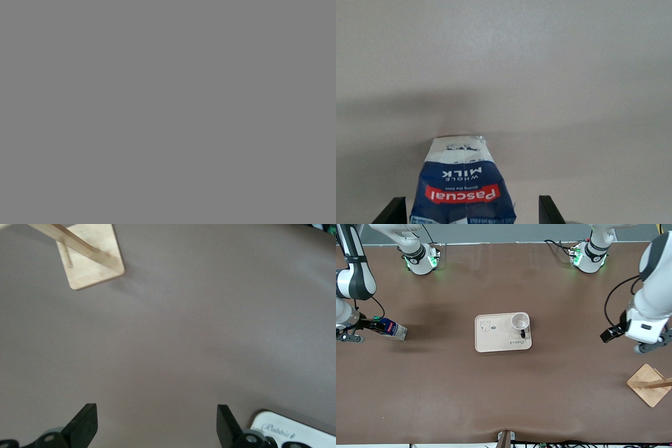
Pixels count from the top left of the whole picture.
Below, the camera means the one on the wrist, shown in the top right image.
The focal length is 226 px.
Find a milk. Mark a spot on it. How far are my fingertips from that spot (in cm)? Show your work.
Where the fingertips would meet: at (472, 199), depth ≈ 16.4 cm
Milk: at (462, 207), depth ≈ 14.8 cm
Forward = object depth - fingertip depth = 14.8 - 16.4 = -1.6 cm
Right of the fingertips ≈ -0.5 cm
Down from the fingertips ≈ -0.1 cm
Distance = √(forward² + right² + down²) = √((-1.6)² + (-0.5)² + (-0.1)²) = 1.7 cm
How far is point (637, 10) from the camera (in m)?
0.313
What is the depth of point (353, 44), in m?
0.283
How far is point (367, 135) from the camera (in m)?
0.310
